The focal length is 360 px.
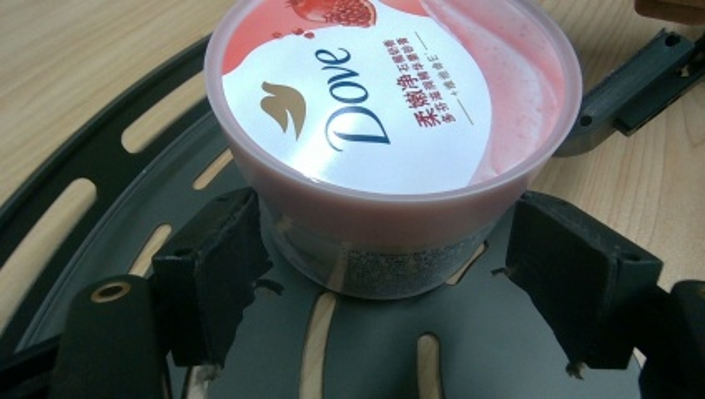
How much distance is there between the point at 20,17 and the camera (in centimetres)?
26.9

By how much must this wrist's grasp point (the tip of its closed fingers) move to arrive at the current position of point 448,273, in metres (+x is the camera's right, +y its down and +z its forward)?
(0.023, 0.017, 0.008)

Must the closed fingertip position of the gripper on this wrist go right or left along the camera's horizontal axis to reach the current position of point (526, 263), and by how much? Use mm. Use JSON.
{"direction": "right", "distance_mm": 30}

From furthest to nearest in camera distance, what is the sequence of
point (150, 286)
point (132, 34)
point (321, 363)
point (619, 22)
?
point (132, 34) > point (619, 22) > point (321, 363) > point (150, 286)

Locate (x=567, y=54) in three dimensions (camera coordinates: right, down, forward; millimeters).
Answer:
(50, -34, 83)

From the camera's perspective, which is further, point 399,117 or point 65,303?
point 65,303

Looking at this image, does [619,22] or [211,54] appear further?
[619,22]

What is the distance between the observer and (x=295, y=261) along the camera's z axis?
0.118m

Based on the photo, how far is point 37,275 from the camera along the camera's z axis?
139 millimetres

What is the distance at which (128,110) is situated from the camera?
15.3 centimetres

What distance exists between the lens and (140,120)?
0.199 m

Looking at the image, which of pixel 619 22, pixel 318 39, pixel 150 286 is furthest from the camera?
pixel 619 22

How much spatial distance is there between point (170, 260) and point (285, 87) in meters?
0.042

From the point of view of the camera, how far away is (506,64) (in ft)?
0.272

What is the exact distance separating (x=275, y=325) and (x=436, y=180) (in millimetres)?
95

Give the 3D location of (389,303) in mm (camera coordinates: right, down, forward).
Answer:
(14, 39, 136)

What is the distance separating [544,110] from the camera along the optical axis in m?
0.077

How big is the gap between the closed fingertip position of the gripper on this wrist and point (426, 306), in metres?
0.043

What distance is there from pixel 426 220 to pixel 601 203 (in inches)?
5.03

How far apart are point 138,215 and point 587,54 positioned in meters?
0.258

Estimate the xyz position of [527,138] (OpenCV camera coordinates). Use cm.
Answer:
(3.6, -1.2, 7.3)

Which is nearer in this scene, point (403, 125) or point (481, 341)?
point (403, 125)

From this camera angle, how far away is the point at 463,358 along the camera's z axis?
0.408ft

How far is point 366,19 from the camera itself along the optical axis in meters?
0.090

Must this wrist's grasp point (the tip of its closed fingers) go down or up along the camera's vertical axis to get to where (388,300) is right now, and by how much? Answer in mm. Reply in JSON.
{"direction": "down", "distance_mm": 30}

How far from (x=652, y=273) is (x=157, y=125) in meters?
0.212

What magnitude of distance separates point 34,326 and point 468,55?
17.7 cm
